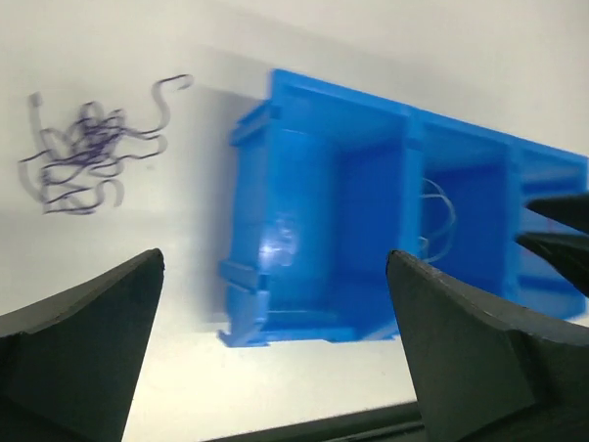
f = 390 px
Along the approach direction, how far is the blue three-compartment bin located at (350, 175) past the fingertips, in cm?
23.1
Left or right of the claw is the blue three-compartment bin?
right
